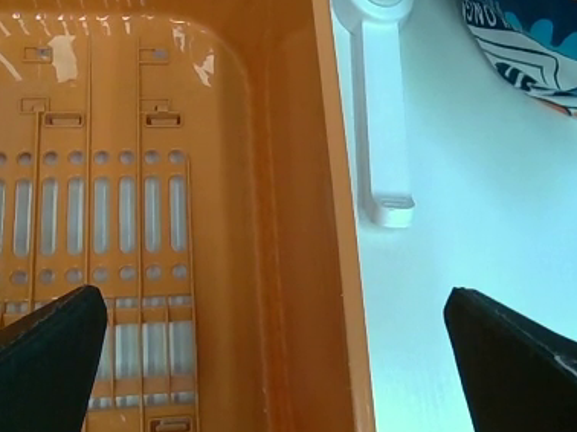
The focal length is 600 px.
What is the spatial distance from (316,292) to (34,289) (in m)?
0.188

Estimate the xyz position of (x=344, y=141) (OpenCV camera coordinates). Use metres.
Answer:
(0.024, -0.032, 0.253)

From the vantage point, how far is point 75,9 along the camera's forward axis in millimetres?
403

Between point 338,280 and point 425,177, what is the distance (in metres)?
0.221

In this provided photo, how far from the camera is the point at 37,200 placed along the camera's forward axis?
0.374 m

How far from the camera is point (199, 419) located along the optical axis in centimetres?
35.0

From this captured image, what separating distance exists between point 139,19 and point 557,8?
26.8 cm

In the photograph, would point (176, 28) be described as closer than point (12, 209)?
No

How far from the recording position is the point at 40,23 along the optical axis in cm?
40.3

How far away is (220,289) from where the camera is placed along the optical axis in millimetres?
377

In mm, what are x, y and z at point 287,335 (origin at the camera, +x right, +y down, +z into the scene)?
(0, 68, 338)

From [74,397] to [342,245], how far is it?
13.4 centimetres

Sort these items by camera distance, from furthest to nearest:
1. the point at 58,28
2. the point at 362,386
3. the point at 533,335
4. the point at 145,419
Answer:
the point at 58,28 → the point at 145,419 → the point at 362,386 → the point at 533,335

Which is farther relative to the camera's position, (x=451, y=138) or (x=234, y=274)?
(x=451, y=138)

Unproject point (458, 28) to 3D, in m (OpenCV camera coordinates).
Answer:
(0.138, -0.152, 0.483)

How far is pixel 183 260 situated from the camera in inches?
14.93

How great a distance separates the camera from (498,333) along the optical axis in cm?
11.9

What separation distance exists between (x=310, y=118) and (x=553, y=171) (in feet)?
0.864

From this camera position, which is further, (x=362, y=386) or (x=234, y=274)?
(x=234, y=274)

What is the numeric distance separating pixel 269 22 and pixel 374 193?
0.134m

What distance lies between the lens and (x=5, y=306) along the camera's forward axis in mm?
351

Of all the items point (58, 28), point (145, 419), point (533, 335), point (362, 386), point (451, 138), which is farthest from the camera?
point (451, 138)

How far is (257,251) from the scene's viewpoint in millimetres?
386
